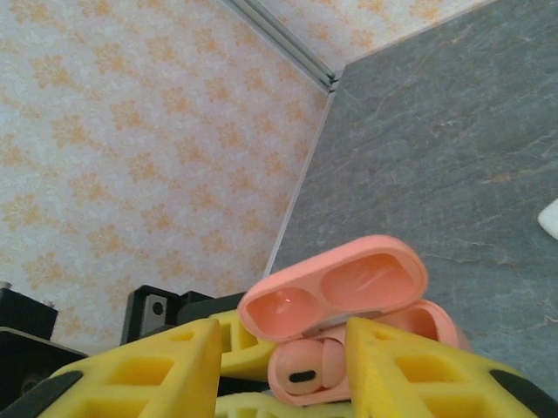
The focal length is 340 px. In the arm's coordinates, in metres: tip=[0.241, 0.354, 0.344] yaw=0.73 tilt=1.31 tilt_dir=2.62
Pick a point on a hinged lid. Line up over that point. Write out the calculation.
Hinged lid: at (336, 288)
Spot straight below the gripper: (332, 349)
Gap right in the picture ≈ 0.011 m
Gap up in the picture ≈ 0.013 m
Picture right, in the arm's axes = (cos(yaw), sin(yaw)) = (cos(0.73), sin(0.73)) = (0.745, 0.667)
Picture up, in the arm's axes = (-sin(yaw), cos(yaw)) = (-0.667, 0.745)
Move = gap right × picture right + gap up × picture up = 0.011 × (0.745, 0.667) + 0.013 × (-0.667, 0.745) = (0.000, 0.017) m
Target = tip + move = (0.241, 0.354) + (0.000, 0.017) = (0.241, 0.371) m
Distance to move = √(0.000² + 0.017²) = 0.017 m
Lined up before the move (within 0.02 m)? 0.017 < 0.02, so yes
